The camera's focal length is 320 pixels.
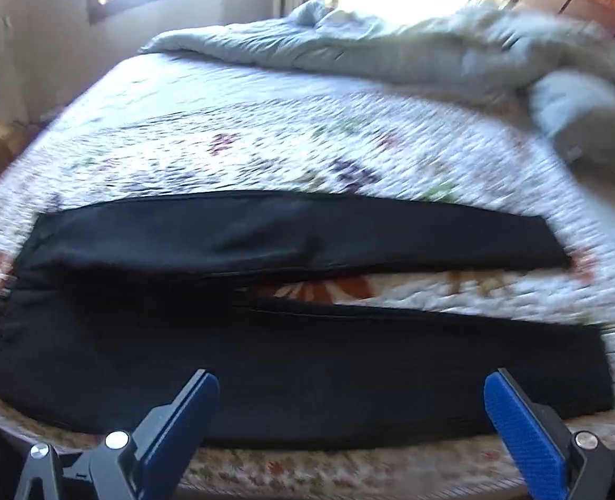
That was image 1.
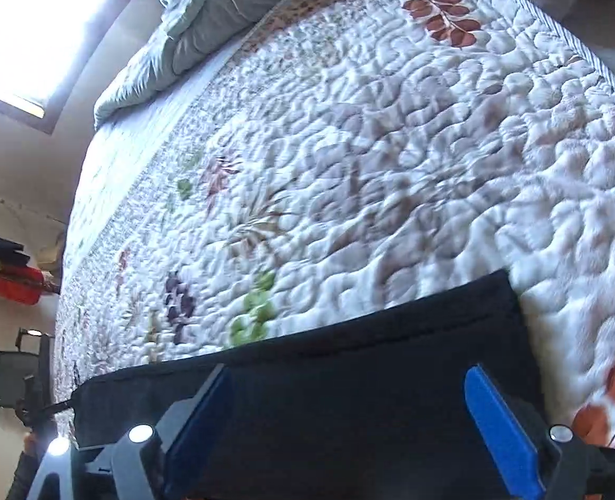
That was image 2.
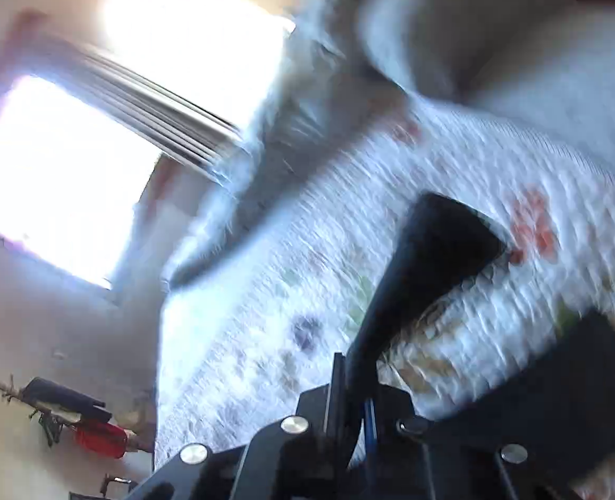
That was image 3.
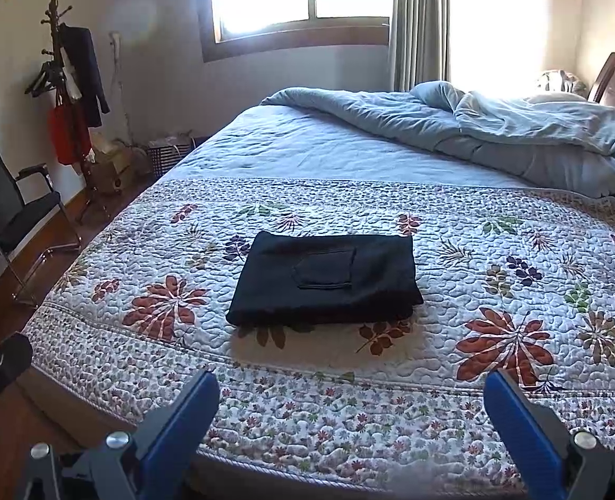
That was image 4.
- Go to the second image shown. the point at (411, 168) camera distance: 188 mm
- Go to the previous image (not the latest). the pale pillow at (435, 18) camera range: 405 mm
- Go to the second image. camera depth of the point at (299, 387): 185 mm
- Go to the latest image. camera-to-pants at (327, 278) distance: 533 mm
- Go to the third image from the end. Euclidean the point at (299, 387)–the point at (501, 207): 156 mm
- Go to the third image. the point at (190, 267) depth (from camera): 1498 mm
